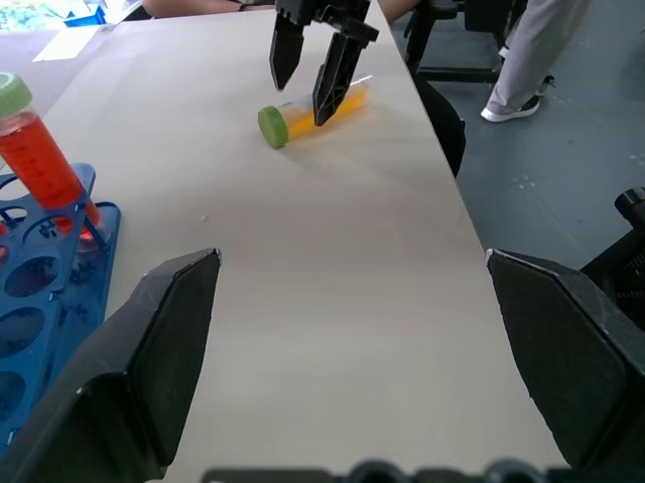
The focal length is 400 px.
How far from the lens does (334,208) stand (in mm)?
306

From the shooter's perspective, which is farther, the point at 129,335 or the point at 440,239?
the point at 440,239

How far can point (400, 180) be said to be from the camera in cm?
32.2

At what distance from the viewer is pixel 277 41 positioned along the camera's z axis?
0.326 meters

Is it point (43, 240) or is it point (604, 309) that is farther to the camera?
point (43, 240)

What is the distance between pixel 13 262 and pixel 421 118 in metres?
0.341

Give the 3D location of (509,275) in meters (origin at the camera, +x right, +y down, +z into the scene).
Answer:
(0.044, 0.008, 0.092)

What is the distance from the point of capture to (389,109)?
1.308 ft

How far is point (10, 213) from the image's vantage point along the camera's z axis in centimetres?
25.9

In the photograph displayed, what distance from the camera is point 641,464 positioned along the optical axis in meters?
0.059

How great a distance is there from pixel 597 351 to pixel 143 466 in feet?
0.254

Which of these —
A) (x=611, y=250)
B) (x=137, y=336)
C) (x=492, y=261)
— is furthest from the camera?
(x=611, y=250)

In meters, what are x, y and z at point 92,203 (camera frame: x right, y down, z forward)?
(-0.156, -0.027, 0.268)

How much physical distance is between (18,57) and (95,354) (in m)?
0.754

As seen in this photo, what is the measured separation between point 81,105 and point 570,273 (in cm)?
54.8

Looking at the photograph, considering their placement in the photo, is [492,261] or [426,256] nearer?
[492,261]

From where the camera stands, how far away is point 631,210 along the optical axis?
1.789 ft

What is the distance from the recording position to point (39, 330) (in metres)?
0.197

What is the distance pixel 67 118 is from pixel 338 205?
1.176 feet

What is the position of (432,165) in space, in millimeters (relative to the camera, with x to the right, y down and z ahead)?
(93, -65, 333)

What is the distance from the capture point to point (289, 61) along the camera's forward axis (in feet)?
1.130

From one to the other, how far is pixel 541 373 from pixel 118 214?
0.308 m

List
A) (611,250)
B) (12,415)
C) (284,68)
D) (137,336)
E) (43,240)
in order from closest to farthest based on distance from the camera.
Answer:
(137,336) < (12,415) < (43,240) < (284,68) < (611,250)
